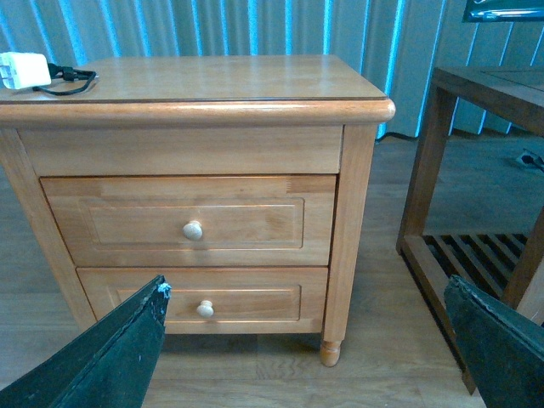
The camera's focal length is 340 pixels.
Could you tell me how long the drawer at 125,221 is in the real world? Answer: About 367 mm, I think.
